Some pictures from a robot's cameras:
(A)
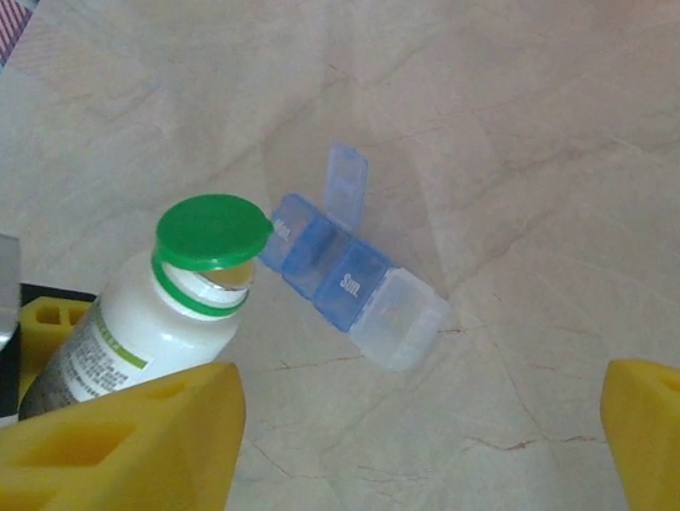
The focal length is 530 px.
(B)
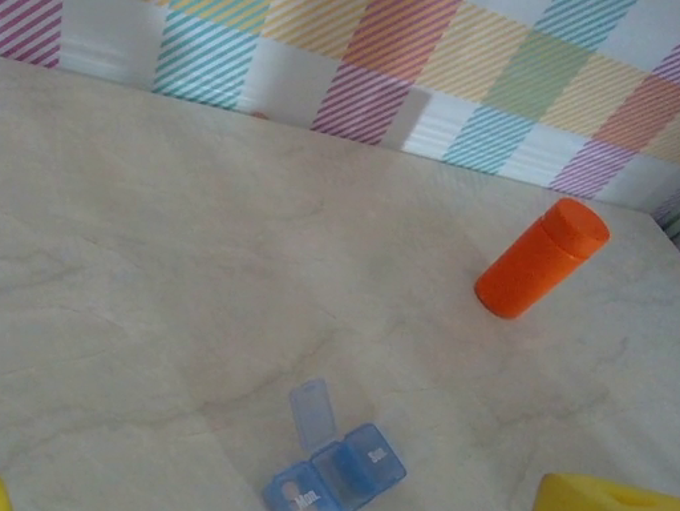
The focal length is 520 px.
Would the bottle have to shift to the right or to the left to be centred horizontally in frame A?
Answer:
right
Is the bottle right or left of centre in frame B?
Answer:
right
